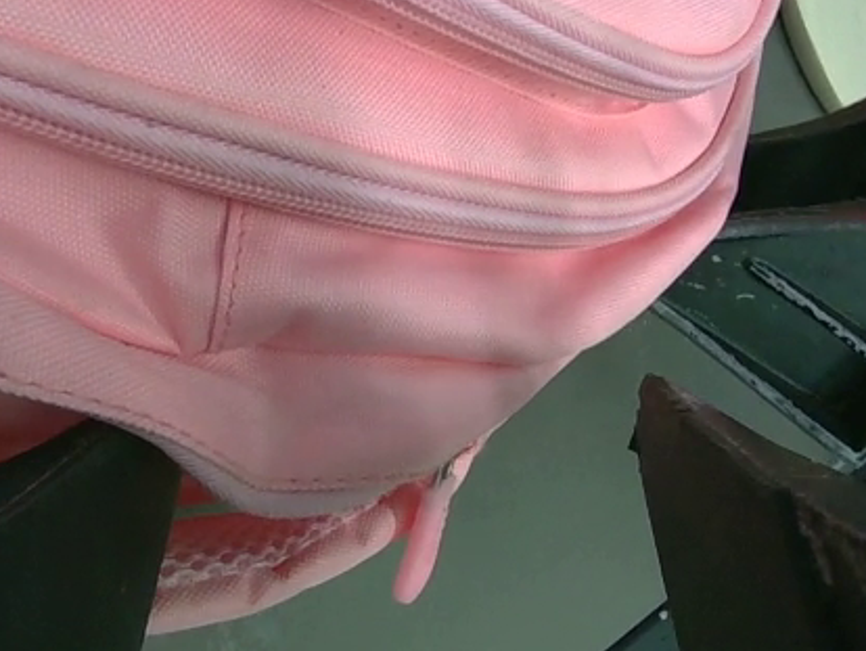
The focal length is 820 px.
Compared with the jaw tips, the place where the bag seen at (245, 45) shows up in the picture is higher.
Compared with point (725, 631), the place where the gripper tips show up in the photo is higher.
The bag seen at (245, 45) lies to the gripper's left.
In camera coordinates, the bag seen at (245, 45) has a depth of 94 mm.
